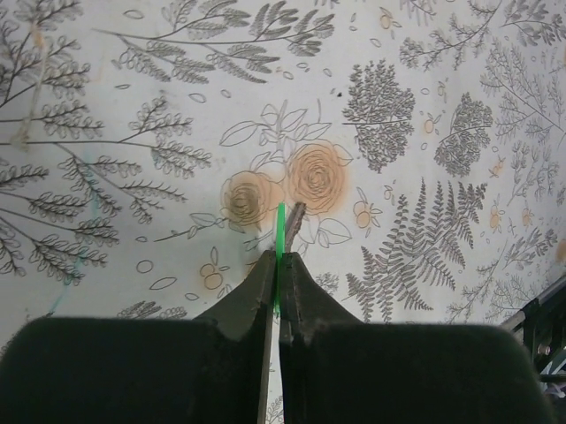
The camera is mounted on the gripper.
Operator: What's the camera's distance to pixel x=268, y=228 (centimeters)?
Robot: Approx. 17.3 cm
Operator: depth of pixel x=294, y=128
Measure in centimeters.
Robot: Approx. 17.3 cm
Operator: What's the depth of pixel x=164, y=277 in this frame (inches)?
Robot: Approx. 5.9 in
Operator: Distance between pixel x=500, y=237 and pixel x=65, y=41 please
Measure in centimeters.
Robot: Approx. 33.2 cm
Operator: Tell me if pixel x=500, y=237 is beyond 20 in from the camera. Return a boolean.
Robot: False
